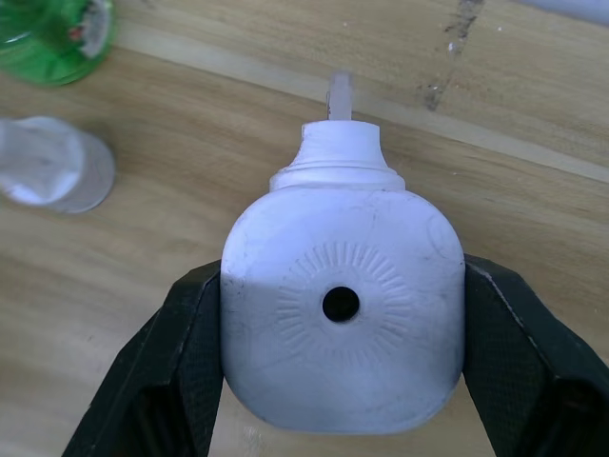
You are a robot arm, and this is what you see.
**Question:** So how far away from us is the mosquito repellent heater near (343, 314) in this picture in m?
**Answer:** 0.086 meters

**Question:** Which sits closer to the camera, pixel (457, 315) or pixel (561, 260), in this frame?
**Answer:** Pixel (457, 315)

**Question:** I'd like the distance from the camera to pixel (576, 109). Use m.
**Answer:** 0.134 meters

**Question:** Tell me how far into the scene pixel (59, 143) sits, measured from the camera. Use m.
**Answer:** 0.120 meters

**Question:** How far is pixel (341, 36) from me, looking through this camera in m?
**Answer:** 0.134 meters

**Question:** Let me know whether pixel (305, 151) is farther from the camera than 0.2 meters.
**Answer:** No

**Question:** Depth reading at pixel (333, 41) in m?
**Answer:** 0.135 meters

